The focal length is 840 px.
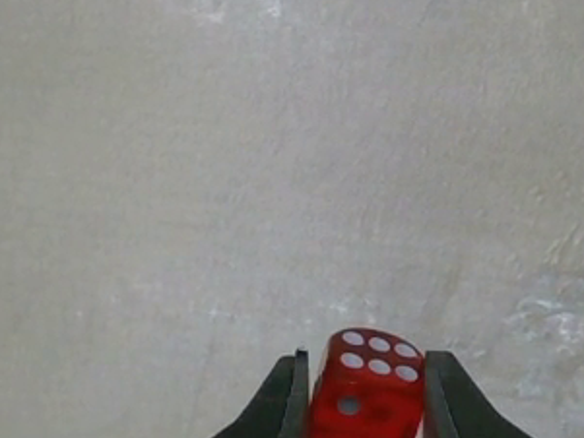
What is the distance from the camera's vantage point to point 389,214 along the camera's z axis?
8.81 inches

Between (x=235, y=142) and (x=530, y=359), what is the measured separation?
0.10m

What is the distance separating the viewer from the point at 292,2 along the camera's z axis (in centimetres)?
21.9

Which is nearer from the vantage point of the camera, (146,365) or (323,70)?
(323,70)

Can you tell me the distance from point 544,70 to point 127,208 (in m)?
0.12

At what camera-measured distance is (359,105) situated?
22.0cm

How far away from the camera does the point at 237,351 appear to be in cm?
24.9

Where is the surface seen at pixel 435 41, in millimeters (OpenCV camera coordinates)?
(36, -45, 209)

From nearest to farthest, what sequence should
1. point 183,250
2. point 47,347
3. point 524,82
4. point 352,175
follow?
1. point 524,82
2. point 352,175
3. point 183,250
4. point 47,347

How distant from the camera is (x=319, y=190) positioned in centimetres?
22.9

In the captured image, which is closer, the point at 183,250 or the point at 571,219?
the point at 571,219

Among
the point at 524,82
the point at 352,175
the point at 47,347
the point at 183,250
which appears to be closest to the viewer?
the point at 524,82

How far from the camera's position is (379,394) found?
0.435ft

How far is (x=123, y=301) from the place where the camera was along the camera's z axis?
25.8cm

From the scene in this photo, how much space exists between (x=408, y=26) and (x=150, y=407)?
0.453 feet

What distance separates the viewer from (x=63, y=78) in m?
0.25

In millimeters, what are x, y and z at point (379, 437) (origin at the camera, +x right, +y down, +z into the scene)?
(14, 34, 133)

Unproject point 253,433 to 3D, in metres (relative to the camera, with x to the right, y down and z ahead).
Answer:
(-0.004, 0.025, 0.100)

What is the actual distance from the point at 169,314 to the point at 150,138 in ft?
0.17

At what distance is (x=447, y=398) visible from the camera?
0.363 feet

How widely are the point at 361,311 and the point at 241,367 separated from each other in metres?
0.04

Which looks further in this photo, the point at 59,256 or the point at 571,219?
the point at 59,256
